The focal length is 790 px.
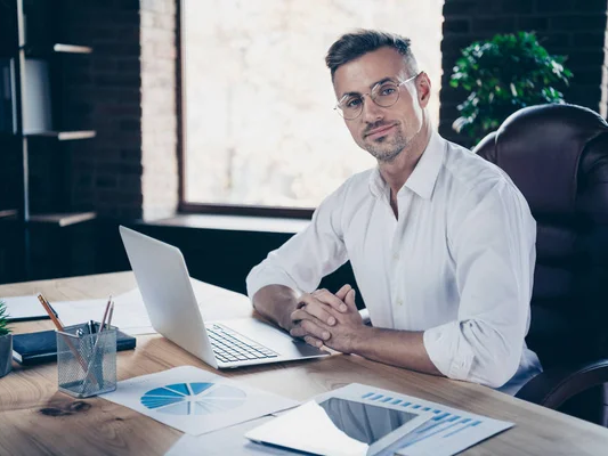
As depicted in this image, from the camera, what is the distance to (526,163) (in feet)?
6.78

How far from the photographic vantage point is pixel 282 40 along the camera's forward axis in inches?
160

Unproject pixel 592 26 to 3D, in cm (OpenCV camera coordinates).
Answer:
(120, -84, 331)

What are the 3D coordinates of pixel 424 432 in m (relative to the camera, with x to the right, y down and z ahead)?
(0.18, 0.31, 1.21)

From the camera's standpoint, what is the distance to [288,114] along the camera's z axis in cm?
411

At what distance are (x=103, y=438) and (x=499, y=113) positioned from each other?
2201 millimetres

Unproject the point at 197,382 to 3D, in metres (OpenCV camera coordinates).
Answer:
(-0.20, 0.29, 1.47)

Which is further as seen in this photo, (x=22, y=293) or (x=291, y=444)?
(x=22, y=293)

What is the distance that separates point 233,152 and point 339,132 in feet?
1.94

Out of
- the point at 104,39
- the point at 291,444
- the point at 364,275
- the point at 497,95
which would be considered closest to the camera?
the point at 291,444

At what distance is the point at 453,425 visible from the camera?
1.24m

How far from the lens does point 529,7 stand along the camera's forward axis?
134 inches

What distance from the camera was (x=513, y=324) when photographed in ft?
5.32

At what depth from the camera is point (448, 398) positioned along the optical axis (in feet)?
4.58

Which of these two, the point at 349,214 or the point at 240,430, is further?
the point at 349,214

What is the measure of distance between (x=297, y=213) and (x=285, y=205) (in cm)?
9

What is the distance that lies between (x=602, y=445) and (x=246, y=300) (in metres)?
1.15

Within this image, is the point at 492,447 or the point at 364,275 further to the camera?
the point at 364,275

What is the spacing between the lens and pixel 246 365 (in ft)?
5.12

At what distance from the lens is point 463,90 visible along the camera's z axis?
11.6 ft

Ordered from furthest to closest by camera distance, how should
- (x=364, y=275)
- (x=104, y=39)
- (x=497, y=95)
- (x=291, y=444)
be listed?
(x=104, y=39)
(x=497, y=95)
(x=364, y=275)
(x=291, y=444)

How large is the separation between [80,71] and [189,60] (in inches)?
22.3

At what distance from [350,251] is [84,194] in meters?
2.42
